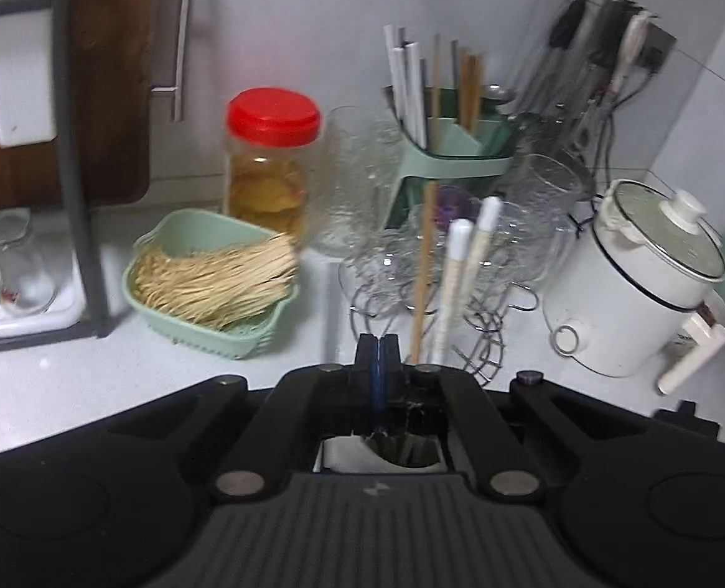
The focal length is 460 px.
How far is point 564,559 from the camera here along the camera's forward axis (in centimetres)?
4.4

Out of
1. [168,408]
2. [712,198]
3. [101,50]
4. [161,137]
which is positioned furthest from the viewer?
[712,198]

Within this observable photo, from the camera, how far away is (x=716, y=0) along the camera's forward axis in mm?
642

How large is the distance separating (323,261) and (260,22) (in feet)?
0.912

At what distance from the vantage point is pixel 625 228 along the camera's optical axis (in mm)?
425

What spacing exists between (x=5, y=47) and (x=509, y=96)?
22.42 inches

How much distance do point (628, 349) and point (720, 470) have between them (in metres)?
0.507

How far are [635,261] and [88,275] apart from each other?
0.517 meters

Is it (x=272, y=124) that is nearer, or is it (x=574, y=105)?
(x=272, y=124)

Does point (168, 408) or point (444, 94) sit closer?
point (168, 408)

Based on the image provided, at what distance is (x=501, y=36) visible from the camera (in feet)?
1.773

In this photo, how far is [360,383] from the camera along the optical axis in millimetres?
118

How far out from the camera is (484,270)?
1.561 ft

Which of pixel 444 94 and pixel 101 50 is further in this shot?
pixel 444 94

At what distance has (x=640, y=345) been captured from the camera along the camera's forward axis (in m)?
0.478

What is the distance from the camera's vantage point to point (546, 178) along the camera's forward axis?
1.650 ft

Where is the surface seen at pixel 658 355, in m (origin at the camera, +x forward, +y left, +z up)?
(0.577, -0.426, -0.102)

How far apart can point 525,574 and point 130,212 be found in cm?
56.9

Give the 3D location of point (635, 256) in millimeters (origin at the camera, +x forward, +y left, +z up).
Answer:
(424, -281, 32)

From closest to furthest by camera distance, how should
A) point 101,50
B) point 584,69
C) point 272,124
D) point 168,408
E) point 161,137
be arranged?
point 168,408 < point 101,50 < point 272,124 < point 161,137 < point 584,69

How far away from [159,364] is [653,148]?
113.0 centimetres

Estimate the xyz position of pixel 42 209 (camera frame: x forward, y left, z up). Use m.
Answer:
(0.360, 0.304, 0.070)

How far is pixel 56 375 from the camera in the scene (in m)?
0.350
